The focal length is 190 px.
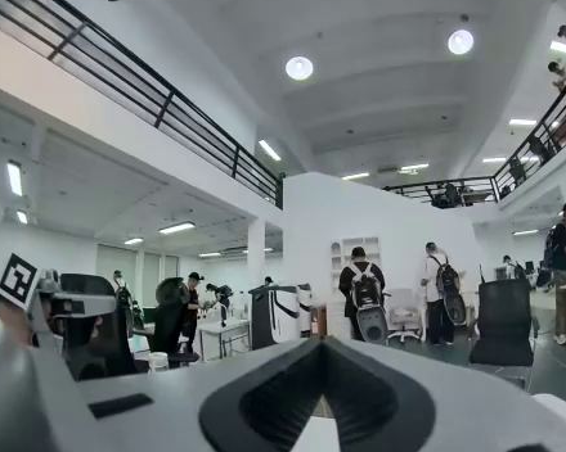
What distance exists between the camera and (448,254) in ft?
8.847

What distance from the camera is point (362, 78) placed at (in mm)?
4148

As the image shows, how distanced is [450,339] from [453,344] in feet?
0.398

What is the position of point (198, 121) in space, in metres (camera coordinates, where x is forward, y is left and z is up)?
(3.003, 1.435, 1.723)

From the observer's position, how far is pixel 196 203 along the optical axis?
3628mm

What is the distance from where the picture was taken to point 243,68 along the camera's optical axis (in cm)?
370.5

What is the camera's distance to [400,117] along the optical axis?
4.935 m

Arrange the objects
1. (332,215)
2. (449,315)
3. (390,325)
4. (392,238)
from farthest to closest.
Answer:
1. (332,215)
2. (392,238)
3. (390,325)
4. (449,315)

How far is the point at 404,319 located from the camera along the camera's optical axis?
2532 mm

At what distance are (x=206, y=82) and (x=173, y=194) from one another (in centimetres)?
215.4

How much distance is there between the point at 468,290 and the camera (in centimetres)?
230.9

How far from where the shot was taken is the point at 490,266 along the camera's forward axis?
349.2cm

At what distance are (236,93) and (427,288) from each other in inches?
208.87

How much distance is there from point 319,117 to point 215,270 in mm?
6578

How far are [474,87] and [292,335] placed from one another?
23.164ft

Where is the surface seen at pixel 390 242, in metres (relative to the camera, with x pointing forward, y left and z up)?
(3.226, -1.990, -0.285)

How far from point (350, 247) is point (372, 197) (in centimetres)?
115.5

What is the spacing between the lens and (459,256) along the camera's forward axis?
258.7 cm

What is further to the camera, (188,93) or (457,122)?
(457,122)

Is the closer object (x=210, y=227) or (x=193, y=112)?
(x=193, y=112)

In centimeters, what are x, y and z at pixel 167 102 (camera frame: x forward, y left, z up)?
(238.7, 167.1, 173.2)

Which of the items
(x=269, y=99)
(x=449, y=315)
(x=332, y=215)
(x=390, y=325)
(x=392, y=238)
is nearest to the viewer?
(x=449, y=315)

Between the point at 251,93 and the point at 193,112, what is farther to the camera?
the point at 251,93
